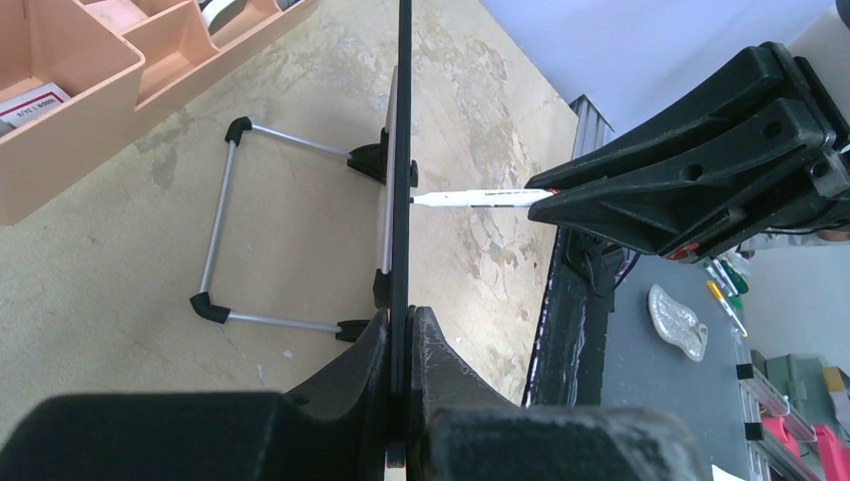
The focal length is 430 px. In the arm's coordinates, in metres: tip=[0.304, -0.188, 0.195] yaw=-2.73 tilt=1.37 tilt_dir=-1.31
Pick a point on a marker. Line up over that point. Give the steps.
Marker: at (538, 194)
Going straight down, the gripper lands at: (251, 389)
Gap right in the image ≈ 0.086 m
Gap up in the image ≈ 0.088 m
Image right, in the arm's axes = (cos(yaw), sin(yaw)) = (cos(-2.73), sin(-2.73)) = (-0.916, -0.400)
Image up, in the arm's axes = (-sin(yaw), cos(yaw)) = (0.400, -0.916)
Move = gap right × image right + gap up × image up = 0.086 × (-0.916, -0.400) + 0.088 × (0.400, -0.916) = (-0.044, -0.115) m
New position = tip + move = (0.304, -0.188) + (-0.044, -0.115) = (0.260, -0.303) m
Distance to move = √((-0.044)² + (-0.115)²) = 0.123 m
Lined up to begin with (within 0.02 m)? 0.123 ≥ 0.02, so no
